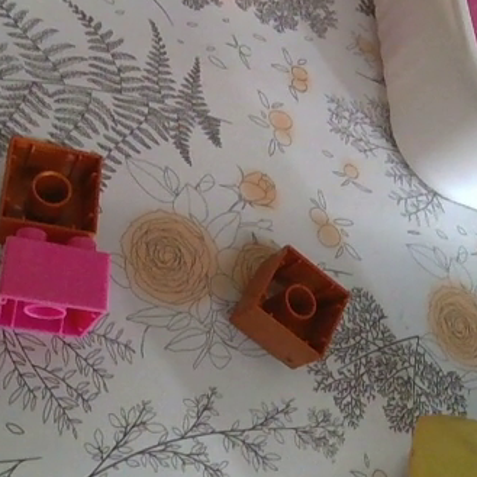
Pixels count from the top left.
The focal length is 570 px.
Which edge of the image, right or left, should be trimmed inward to remove the orange lego at x=50, y=195 while keeping the brown lego at x=292, y=306?
left

A scanner reads this picture one horizontal line at a time, beginning with the top line. Which of the brown lego at x=292, y=306 or the orange lego at x=50, y=195 does it reach first?
the orange lego

If the camera pans left, does the orange lego at x=50, y=195 leave the frame later or earlier than whatever is at the centre right now?
later

If this image were projected onto a thin translucent screen, which side of the pink lego at x=52, y=286 would the brown lego at x=292, y=306 seem to be on, right or left, to someone standing beside the projector?
right

With the least rotation, the arm should get the pink lego at x=52, y=286 off the edge of the image. Should the camera yaw left or right?
right

If you index the photo as a matrix with rows counted from the top, does the brown lego at x=292, y=306 sit in an earlier row than the orange lego at x=50, y=195?
no

